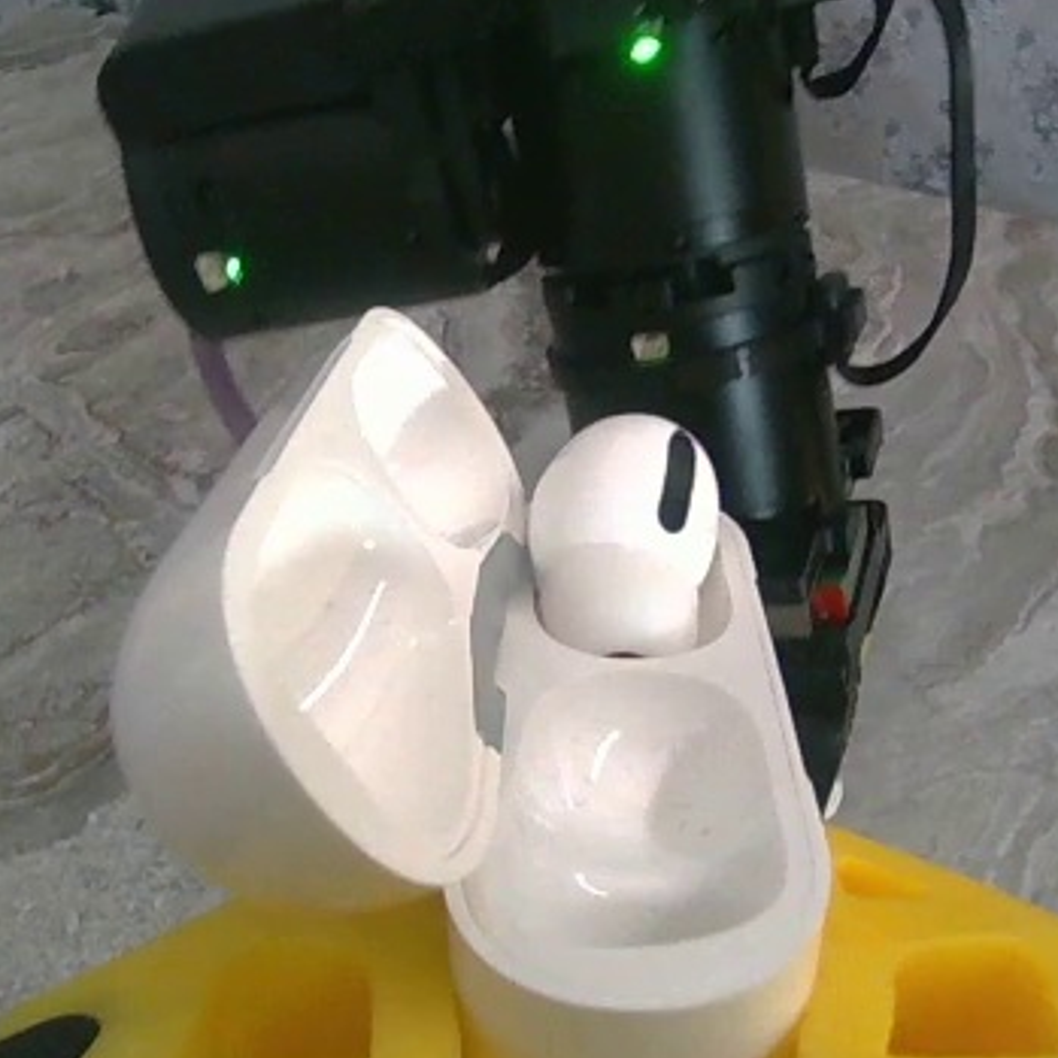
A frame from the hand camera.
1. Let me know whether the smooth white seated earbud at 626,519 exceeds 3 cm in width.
Nope.
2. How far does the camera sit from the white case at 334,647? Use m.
0.062 m.
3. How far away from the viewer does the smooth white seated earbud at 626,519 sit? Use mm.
77 mm.
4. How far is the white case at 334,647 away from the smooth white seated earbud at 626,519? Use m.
0.022 m.
